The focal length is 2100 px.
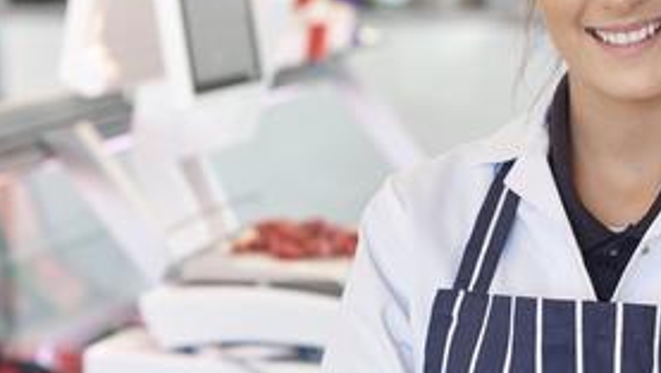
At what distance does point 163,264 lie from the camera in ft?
10.7

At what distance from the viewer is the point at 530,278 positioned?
74.4 inches

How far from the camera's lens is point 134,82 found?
344 cm

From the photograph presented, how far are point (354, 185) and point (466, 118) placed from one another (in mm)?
2354

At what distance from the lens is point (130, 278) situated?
12.3 feet

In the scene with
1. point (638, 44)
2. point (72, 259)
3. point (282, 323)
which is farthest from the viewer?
point (72, 259)

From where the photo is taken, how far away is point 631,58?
5.92ft

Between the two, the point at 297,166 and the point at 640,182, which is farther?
the point at 297,166

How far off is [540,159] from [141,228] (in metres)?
1.46

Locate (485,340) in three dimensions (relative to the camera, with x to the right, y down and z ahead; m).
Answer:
(0.14, 0.14, 1.84)

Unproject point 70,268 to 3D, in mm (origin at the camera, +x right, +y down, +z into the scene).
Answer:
(-451, 143, 3641)

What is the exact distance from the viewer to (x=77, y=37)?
334 centimetres

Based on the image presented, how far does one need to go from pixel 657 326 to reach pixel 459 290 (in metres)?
0.18

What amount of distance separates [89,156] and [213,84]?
262 millimetres

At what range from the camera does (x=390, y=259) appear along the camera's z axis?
76.1 inches

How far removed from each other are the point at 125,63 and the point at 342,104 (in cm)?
105

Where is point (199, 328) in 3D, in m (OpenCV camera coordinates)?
(-0.19, 0.21, 3.10)

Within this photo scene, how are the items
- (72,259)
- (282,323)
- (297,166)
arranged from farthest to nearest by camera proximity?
(297,166) → (72,259) → (282,323)

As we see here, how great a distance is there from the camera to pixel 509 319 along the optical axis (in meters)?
1.84

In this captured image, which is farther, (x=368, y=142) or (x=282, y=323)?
(x=368, y=142)

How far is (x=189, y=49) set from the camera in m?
3.33

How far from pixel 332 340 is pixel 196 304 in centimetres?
117

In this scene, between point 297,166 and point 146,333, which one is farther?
point 297,166
